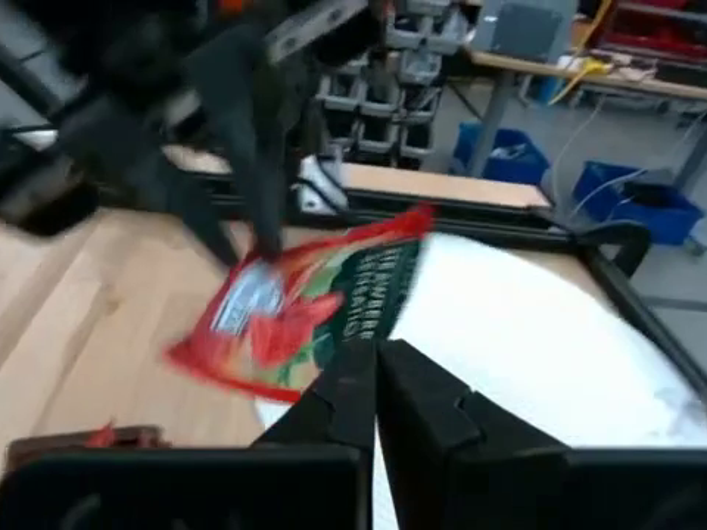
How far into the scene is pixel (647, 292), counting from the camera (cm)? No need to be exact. about 217 centimeters
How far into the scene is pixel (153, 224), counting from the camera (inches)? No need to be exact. about 19 inches
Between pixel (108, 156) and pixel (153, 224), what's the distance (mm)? about 344 millimeters
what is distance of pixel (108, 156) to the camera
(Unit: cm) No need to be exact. about 16 centimeters
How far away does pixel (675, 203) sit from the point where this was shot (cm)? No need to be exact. about 258 centimeters
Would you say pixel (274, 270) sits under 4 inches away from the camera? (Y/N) N
